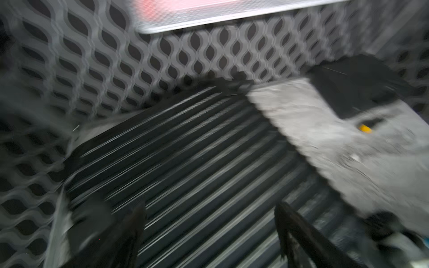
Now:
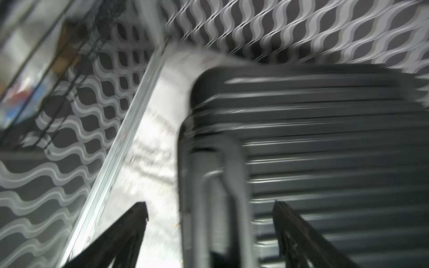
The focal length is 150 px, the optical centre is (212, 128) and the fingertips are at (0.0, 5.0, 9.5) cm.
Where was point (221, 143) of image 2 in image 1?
[87, 209]
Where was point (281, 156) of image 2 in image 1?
[139, 190]
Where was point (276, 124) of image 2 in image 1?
[129, 168]
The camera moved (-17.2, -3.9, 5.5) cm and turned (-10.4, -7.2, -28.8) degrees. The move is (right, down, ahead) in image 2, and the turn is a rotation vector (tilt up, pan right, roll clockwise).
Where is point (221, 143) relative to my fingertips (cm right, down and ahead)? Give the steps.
Same point in image 1: (87, 209)
Lens distortion: small
Without the rotation = (87, 209) rotated by (10.4, 7.2, 28.8) degrees = (106, 117)
Shift in x = 106 − 221 = -115 px
Pixels from centre = 106 − 212 = -106 px
Depth = (focal length × move right − pixels from centre × move ahead) ÷ shift = (150 × (-17.2) − (-106) × 5.5) ÷ (-115) = (-2580 − (-583)) ÷ (-115) = -1997 ÷ (-115) = 17.4 cm
Right of the camera ≈ 1.1 cm
Down from the camera ≈ 1.6 cm
Offset = (right, down, depth) − fingertips = (1.1, 1.6, 17.4) − (0.0, 5.0, 9.5) = (1.1, -3.4, 7.9) cm
Between the fingers? no
